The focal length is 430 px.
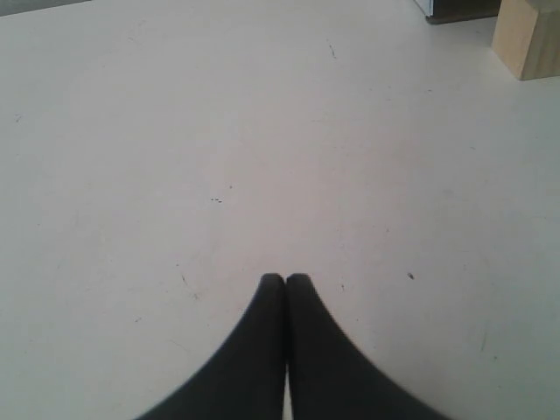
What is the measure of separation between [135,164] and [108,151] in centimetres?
3.9

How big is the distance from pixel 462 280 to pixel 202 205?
0.199m

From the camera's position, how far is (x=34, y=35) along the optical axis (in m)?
0.625

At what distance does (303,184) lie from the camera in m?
0.355

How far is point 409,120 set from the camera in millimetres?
399

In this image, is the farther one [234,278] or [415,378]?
[234,278]

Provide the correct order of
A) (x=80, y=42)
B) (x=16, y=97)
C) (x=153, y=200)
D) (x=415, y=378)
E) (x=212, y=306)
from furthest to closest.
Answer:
(x=80, y=42) → (x=16, y=97) → (x=153, y=200) → (x=212, y=306) → (x=415, y=378)

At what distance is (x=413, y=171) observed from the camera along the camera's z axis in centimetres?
35.0

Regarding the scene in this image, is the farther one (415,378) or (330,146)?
(330,146)

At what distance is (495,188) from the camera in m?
0.326

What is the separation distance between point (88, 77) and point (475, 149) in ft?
1.434

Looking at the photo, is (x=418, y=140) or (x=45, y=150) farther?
(x=45, y=150)

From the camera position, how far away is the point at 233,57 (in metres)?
0.526

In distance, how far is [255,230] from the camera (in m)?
0.322

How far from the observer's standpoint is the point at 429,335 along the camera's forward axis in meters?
0.246

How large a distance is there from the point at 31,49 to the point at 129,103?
0.763 feet

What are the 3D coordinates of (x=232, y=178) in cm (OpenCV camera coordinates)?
(-4.0, -1.0, 37.0)

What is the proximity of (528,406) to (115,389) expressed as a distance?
22.0 cm

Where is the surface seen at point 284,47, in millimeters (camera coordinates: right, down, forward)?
(8, -174, 527)

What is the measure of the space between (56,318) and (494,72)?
44.2 centimetres

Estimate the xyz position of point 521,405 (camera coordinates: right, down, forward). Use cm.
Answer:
(12.2, 10.8, 21.8)

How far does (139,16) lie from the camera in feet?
2.089

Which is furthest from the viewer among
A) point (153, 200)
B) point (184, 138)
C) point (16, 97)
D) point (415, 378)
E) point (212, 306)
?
point (16, 97)
